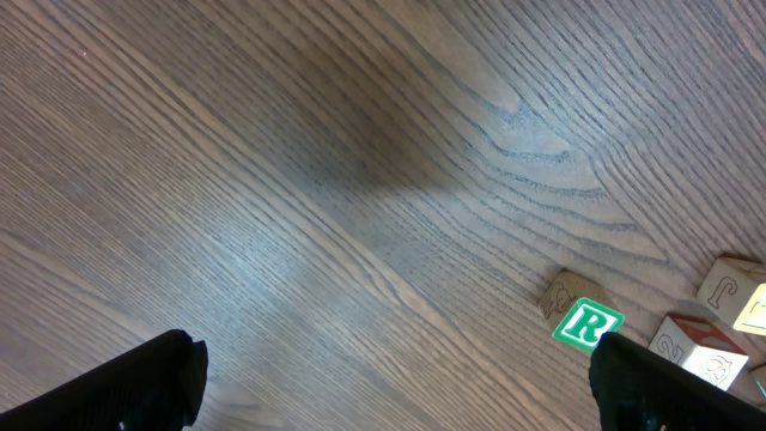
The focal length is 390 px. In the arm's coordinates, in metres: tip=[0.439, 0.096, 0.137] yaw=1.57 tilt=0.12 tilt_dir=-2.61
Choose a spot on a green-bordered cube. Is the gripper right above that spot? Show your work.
Green-bordered cube: at (581, 313)
Where the gripper would land: (398, 189)
Offset right in the image ≈ 0.103 m
Offset up in the image ≈ -0.058 m
Image right, in the arm's axes = (cos(yaw), sin(yaw)) = (cos(1.57), sin(1.57)) = (0.001, 1.000)
Image up, in the arm's axes = (-sin(yaw), cos(yaw)) = (-1.000, 0.001)
Move = offset right × image right + offset up × image up = 0.103 × (0.001, 1.000) + (-0.058) × (-1.000, 0.001) = (0.058, 0.103) m
New position = tip + move = (0.439, 0.096) + (0.058, 0.103) = (0.497, 0.199) m
Distance to move = √(0.058² + 0.103²) = 0.118 m
Lined up (within 0.02 m)? 0.118 ≥ 0.02, so no
